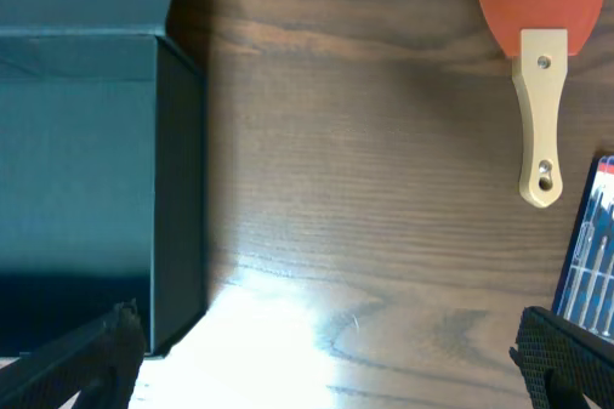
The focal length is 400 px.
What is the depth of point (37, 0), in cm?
22.7
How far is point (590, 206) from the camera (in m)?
0.289
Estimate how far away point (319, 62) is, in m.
0.298
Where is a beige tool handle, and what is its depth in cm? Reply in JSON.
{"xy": [541, 61], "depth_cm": 28.2}
